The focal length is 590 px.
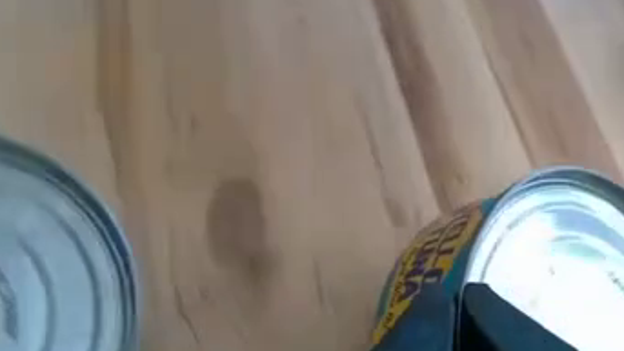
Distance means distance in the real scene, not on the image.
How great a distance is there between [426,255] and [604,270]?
0.045m

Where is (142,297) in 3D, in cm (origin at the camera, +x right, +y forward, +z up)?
(-4.2, 15.5, -3.1)

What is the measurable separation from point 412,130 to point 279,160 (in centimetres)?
5.0

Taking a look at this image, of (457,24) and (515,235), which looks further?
(457,24)

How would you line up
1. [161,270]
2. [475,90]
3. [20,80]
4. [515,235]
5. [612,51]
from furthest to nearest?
[612,51] → [475,90] → [20,80] → [161,270] → [515,235]

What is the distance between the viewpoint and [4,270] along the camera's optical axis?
12.3cm

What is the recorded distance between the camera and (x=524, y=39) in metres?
0.249

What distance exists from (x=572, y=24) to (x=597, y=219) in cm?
16.5

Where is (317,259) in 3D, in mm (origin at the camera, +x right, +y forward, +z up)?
(2, 172, -24)

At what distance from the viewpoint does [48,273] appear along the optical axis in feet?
0.409

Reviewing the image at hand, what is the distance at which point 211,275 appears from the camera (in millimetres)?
162

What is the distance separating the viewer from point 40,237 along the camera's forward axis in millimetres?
128

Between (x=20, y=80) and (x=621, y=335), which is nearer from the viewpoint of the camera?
(x=621, y=335)

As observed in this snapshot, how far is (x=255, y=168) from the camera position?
7.21 inches

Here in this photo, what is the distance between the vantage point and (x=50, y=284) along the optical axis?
4.87 inches

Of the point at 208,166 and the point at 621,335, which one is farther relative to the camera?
the point at 208,166

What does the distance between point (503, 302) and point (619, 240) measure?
59 mm

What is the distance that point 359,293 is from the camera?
16.9 cm

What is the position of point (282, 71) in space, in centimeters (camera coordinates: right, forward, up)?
(-0.9, 20.5, 3.5)

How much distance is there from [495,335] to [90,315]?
8.1 cm

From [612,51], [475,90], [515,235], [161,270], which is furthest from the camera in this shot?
[612,51]

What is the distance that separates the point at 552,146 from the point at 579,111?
28 millimetres

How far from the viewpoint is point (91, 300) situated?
12.3cm
